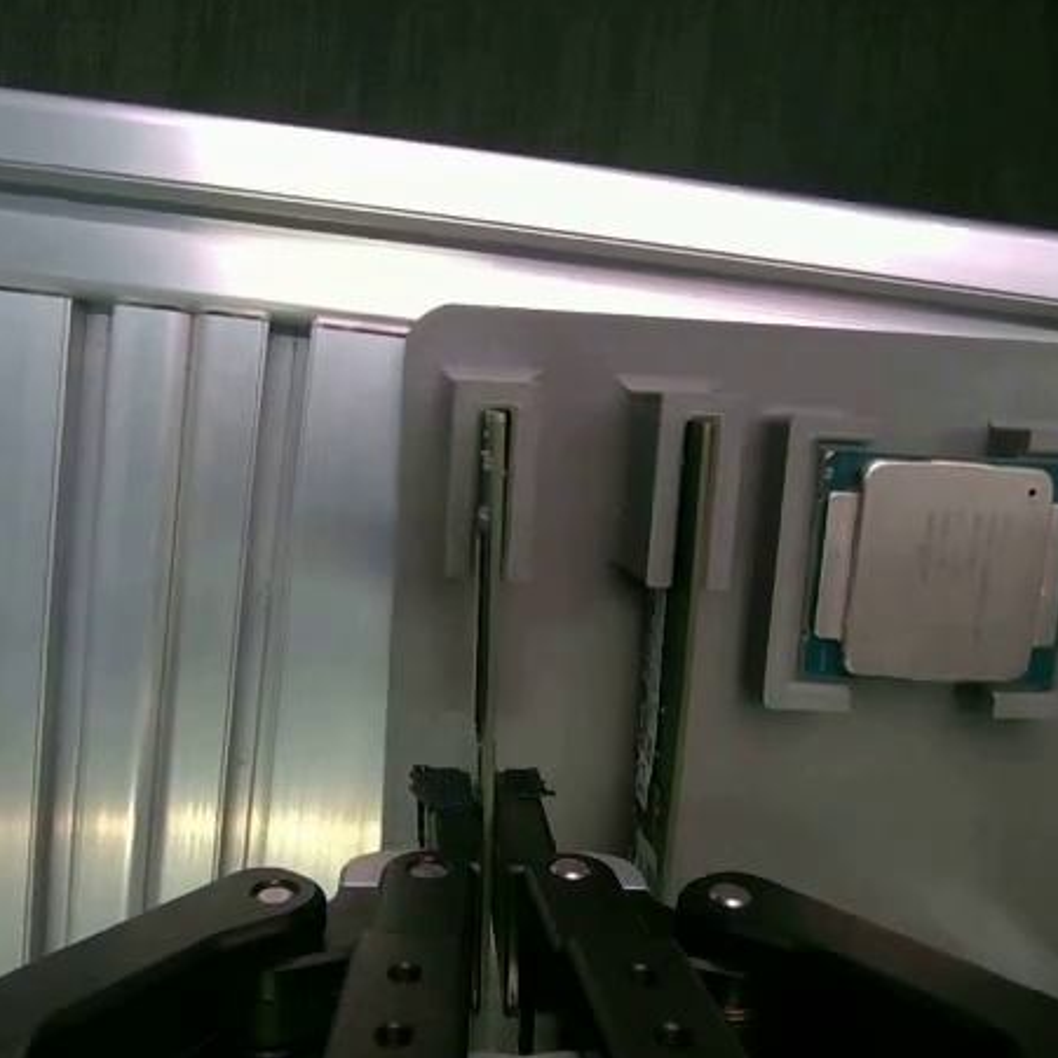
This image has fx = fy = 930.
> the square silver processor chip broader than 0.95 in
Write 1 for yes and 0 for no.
1
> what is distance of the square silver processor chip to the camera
Its depth is about 6.9 in.
